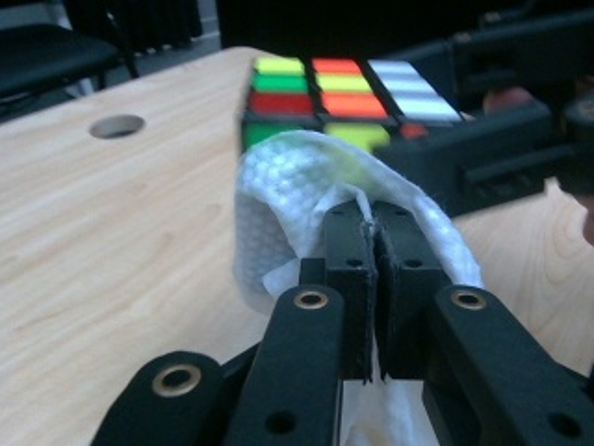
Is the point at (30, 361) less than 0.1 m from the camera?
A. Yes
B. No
B. No

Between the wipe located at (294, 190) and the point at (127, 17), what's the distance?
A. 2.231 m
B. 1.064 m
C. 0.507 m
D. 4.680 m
A. 2.231 m

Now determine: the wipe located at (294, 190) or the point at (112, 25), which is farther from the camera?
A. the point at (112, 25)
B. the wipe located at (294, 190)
A. the point at (112, 25)

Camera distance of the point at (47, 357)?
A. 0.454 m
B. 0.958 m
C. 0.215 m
C. 0.215 m

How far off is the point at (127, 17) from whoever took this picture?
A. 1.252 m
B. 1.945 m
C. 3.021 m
B. 1.945 m

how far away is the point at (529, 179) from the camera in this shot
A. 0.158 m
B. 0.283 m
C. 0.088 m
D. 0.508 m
C. 0.088 m

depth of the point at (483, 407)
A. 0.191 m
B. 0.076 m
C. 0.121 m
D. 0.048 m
D. 0.048 m

